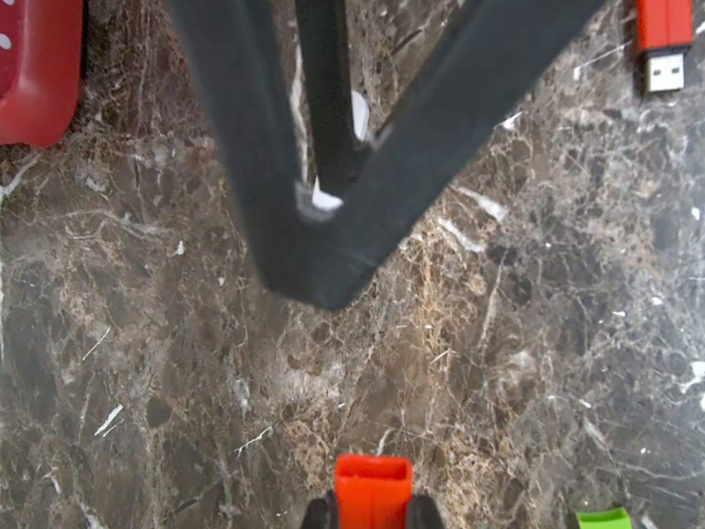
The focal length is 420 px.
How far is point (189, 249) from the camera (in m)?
0.229
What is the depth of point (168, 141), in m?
0.234
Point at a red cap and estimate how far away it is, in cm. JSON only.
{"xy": [373, 482], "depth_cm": 9.0}
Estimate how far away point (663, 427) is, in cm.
16.4
